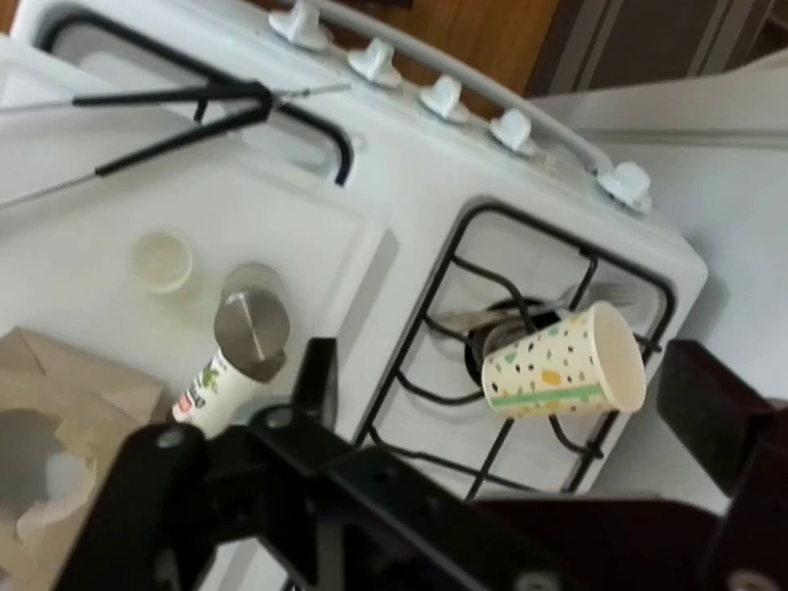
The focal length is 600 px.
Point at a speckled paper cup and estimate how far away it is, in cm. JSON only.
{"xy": [552, 365], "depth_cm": 46.1}
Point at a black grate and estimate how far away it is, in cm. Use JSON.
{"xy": [420, 323], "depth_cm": 52.6}
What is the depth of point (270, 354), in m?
0.414
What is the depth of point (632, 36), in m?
1.362
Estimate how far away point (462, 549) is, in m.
0.074
